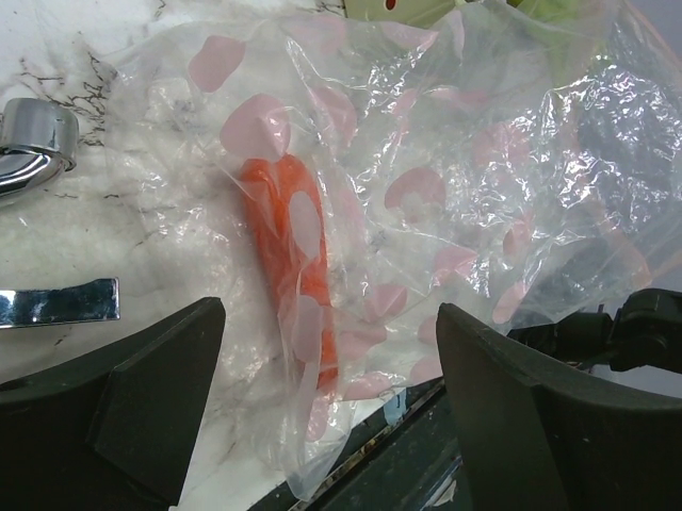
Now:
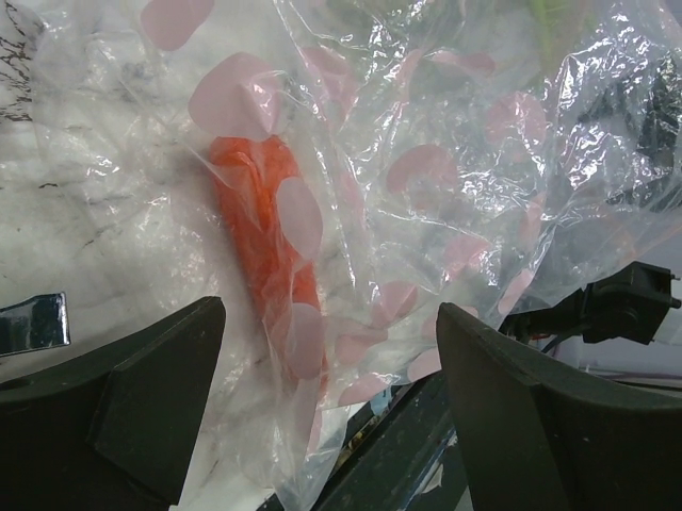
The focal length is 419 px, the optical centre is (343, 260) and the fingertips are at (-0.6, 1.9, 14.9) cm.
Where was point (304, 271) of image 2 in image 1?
[308, 269]
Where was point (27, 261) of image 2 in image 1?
[90, 256]
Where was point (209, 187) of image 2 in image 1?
[238, 200]
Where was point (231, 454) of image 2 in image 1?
[247, 437]
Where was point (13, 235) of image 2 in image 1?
[82, 234]
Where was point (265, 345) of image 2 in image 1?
[280, 340]
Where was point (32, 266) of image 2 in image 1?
[94, 260]
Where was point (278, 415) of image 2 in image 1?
[287, 404]
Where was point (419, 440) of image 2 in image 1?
[432, 453]
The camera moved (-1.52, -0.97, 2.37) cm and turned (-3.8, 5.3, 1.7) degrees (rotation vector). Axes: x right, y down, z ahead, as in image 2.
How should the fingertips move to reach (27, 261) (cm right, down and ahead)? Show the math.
Match in image 1: (90, 256)
Lens distortion: small
Corrected for the turn = (90, 256) rotated by (3.8, -5.3, -1.7) degrees = (33, 236)
Disparity in y = 236 - 261 = -25 px
Pixels from centre = 236 - 260 = -24 px
Depth = (focal length × move down - pixels from centre × move ahead) / disparity = (419 × (-0.97) - (-24) × 2.37) / (-25) = (-406.43 - (-56.88)) / (-25) = -349.55 / (-25) = 14.0 cm
Right of the camera = (x - centre x) × depth / focal length = (27 - 343) × 14.0 / 419 = -10.6 cm
Down from the camera = (y - centre y) × depth / focal length = (261 - 260) × 14.0 / 419 = 0.0 cm
From the fingertips = (right, down, depth) - fingertips = (-10.6, 0.0, 14.0) - (-0.6, 1.9, 14.9) = (-10.0, -1.9, -0.9) cm
Between the fingers? no
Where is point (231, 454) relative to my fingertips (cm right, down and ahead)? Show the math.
Match in image 1: (247, 437)
Lens distortion: small
Corrected for the turn = (247, 437) rotated by (3.8, -5.3, -1.7) degrees = (213, 412)
Disparity in y = 412 - 454 = -42 px
Pixels from centre = 412 - 260 = 152 px
Depth = (focal length × move down - pixels from centre × move ahead) / disparity = (419 × (-0.97) - 152 × 2.37) / (-42) = (-406.43 - 360.24) / (-42) = -766.67 / (-42) = 18.3 cm
Right of the camera = (x - centre x) × depth / focal length = (231 - 343) × 18.3 / 419 = -4.9 cm
Down from the camera = (y - centre y) × depth / focal length = (454 - 260) × 18.3 / 419 = 8.5 cm
From the fingertips = (right, down, depth) - fingertips = (-4.9, 8.5, 18.3) - (-0.6, 1.9, 14.9) = (-4.3, 6.6, 3.4) cm
Between the fingers? no
